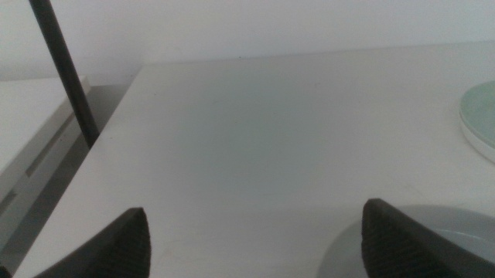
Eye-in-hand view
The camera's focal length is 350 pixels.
Could you tell me the side and height adjustment to line the gripper up with the grey-blue bowl at (349,247)? Use a full sentence.
Answer: Before approaching the grey-blue bowl at (349,247), the arm must first move 7.2 cm right and 10.4 cm down.
Given the gripper's current pointing direction, how far ahead of the fingertips is the dark pole at (66,73)? Use a full sentence.
Answer: Moving straight along its axis, the tool tip reaches the level of the dark pole at (66,73) after 30.9 cm.
How far do the fingertips need to slide left or right to match up with the dark pole at (66,73)? Use a full sentence.
Answer: The arm's lateral step to align the jaws with the dark pole at (66,73) is 21.2 cm left.
With 7 cm more along my pointing direction, would I still be short of the grey-blue bowl at (349,247)? Write 1 for yes and 0 for no.
Answer: 1
